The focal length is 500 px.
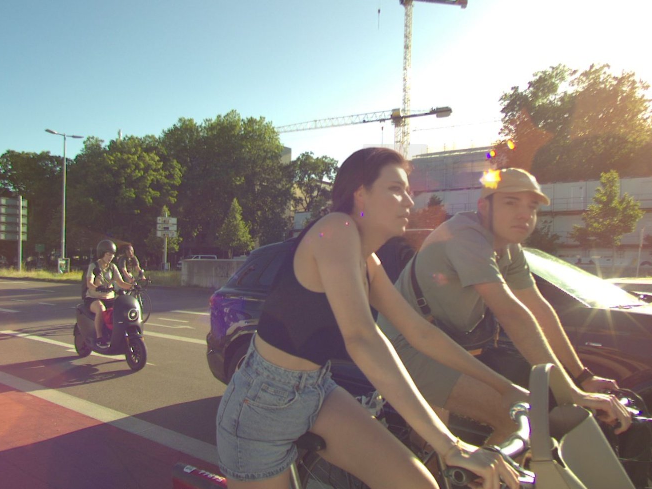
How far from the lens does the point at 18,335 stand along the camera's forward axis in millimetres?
8654

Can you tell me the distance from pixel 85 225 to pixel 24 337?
58.7m

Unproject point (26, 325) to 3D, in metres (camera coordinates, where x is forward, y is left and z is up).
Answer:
(10.05, 6.42, -1.69)

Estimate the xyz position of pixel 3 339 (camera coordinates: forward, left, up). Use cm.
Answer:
(830, 574, -164)

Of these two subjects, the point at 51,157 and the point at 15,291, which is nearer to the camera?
the point at 15,291

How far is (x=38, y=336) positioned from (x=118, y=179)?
59396 mm

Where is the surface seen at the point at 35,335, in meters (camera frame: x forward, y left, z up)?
(8.64, 5.35, -1.63)

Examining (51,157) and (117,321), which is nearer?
(117,321)

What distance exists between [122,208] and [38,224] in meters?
18.8

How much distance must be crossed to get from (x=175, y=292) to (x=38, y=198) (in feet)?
231

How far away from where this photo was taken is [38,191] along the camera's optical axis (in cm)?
7085

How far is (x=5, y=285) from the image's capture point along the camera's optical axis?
2343 cm

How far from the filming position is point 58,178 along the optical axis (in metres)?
73.0

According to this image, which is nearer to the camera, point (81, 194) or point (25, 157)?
point (81, 194)

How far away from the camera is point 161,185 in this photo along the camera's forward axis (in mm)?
64461

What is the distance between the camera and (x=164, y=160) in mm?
70987

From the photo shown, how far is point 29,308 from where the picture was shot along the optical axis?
43.4 ft

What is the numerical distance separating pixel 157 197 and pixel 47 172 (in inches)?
920

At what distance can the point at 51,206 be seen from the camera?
2822 inches

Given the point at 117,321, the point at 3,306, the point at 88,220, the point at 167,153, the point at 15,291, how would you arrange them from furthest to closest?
the point at 167,153 → the point at 88,220 → the point at 15,291 → the point at 3,306 → the point at 117,321

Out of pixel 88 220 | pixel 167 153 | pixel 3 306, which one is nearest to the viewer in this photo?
pixel 3 306

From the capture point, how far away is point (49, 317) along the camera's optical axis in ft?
36.7

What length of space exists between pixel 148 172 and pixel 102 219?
8.74m
